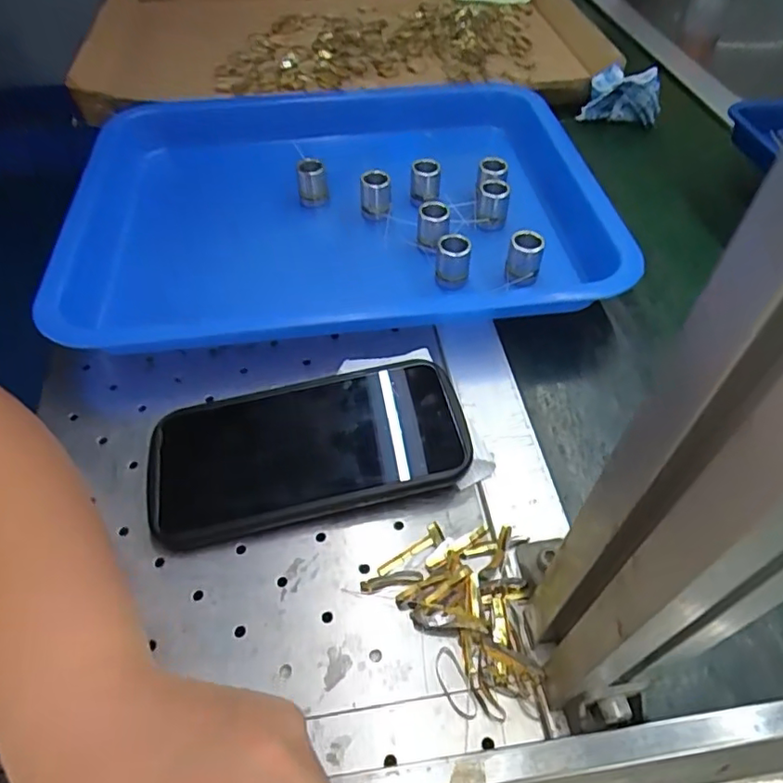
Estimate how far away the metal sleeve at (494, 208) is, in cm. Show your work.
Endpoints: (494, 179), (489, 231)
Physical span ≈ 3.9 cm
Span in the image = √((494 − 489)² + (231 − 179)²) = 52 px
Focal length ≈ 580 px
Distance = focal length × physical span / span in the image = 580 × 3.9 / 52 = 43.5 cm
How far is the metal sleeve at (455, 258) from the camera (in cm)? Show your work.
Endpoints: (456, 233), (450, 289)
Physical span ≈ 3.8 cm
Span in the image = √((456 − 450)² + (289 − 233)²) = 56 px
Distance = focal length × physical span / span in the image = 580 × 3.8 / 56 = 39.4 cm
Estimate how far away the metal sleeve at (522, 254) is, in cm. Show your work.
Endpoints: (529, 230), (518, 286)
Physical span ≈ 3.9 cm
Span in the image = √((529 − 518)² + (286 − 230)²) = 57 px
Distance = focal length × physical span / span in the image = 580 × 3.9 / 57 = 39.7 cm
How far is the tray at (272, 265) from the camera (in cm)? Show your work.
Endpoints: (34, 300), (643, 258)
Physical span ≈ 47.1 cm
Span in the image = √((643 − 34)² + (300 − 258)²) = 610 px
Distance = focal length × physical span / span in the image = 580 × 47.1 / 610 = 44.8 cm
